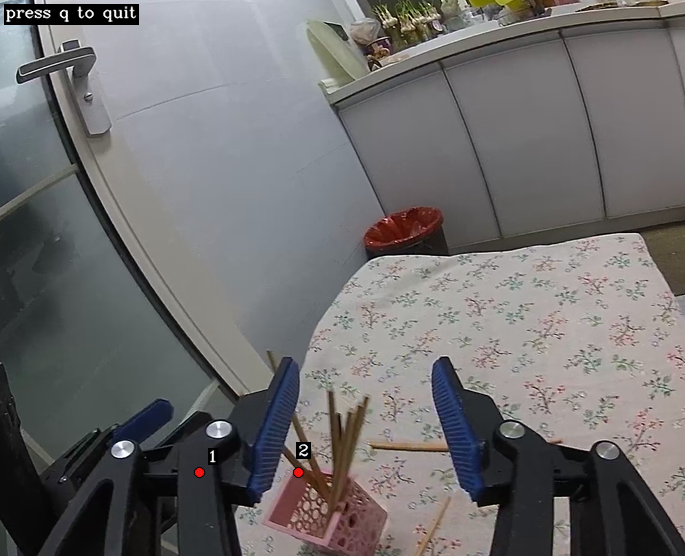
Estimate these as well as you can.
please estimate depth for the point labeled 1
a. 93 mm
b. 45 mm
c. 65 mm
c
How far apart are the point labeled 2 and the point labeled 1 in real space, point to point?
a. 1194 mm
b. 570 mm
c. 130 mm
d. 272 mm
d
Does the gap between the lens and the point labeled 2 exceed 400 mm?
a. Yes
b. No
b
